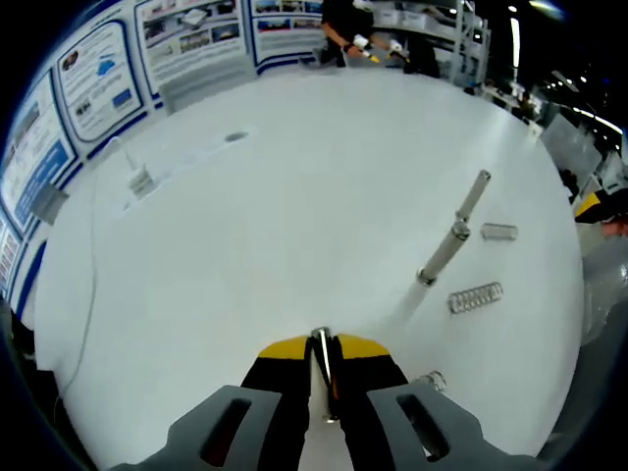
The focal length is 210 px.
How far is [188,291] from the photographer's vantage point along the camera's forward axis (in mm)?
142

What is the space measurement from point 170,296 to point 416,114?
1.700ft

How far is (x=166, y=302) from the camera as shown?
13.5cm

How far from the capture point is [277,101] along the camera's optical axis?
41.5 cm

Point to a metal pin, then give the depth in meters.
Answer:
(323, 362), 0.104 meters

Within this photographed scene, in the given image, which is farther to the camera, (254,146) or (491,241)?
(254,146)

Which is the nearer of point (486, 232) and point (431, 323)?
point (431, 323)

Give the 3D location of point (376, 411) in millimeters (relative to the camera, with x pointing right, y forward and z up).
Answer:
(18, 45, -52)

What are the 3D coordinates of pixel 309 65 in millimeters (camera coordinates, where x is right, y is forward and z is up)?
(-33, 634, 722)

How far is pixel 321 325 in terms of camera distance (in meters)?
0.127

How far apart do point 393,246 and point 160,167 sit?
1.239 ft

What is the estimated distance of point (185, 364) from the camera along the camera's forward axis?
107 mm

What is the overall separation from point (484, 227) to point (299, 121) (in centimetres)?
31.9

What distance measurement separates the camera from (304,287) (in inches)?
5.64

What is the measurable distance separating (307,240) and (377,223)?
6.2cm

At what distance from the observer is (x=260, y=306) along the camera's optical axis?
0.444 feet

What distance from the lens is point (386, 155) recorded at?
24.1cm

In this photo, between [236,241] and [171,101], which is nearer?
[236,241]
